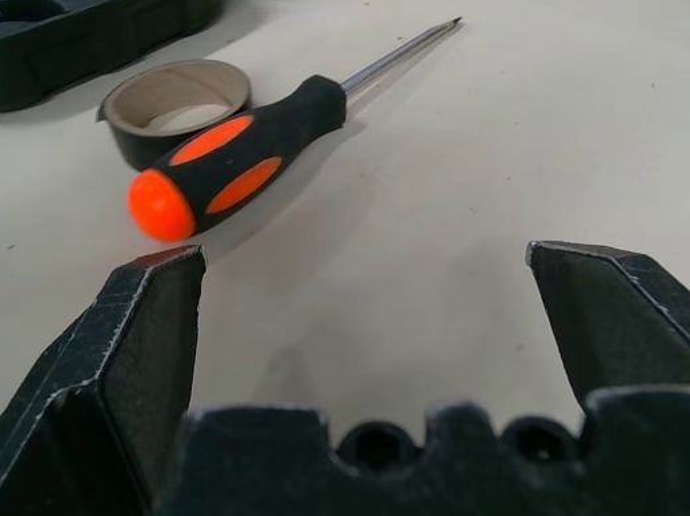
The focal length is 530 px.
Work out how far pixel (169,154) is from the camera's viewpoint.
Roughly 15.0 cm.

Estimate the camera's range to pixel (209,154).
It's roughly 15.0 cm from the lens.

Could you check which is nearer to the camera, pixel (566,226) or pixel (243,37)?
Should be pixel (566,226).

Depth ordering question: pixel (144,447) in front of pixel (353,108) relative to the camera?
Yes.

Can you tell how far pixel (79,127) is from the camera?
Close to 19.1 cm.

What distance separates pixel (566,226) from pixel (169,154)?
I get 11.7 cm.

